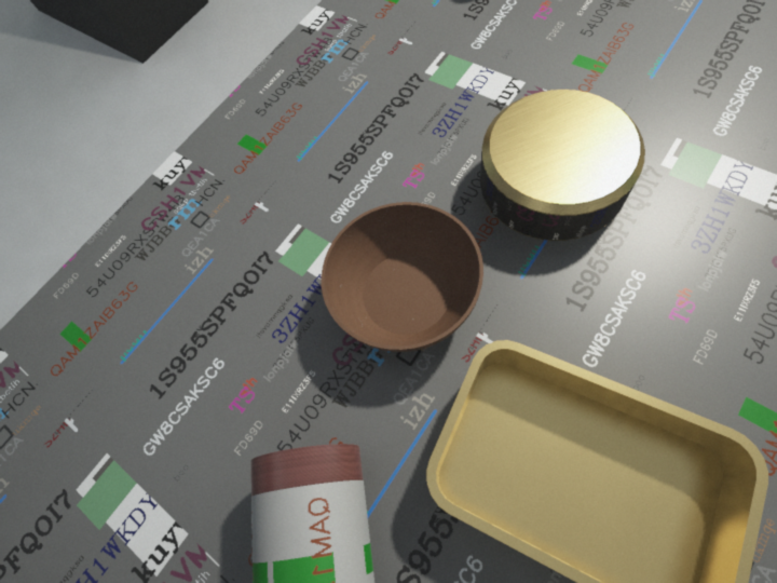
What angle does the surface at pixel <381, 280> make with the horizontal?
0°

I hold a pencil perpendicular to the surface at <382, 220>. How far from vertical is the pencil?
72°

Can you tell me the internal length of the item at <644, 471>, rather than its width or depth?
0.114 meters

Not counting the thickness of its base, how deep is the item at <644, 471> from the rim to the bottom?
0.026 meters

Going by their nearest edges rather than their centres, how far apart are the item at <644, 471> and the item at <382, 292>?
0.015 meters

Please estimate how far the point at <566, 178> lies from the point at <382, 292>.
0.115 meters

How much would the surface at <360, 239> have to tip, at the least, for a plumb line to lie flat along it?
25°

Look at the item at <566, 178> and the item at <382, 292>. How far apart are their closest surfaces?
0.028 meters

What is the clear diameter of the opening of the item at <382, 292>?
0.080 meters

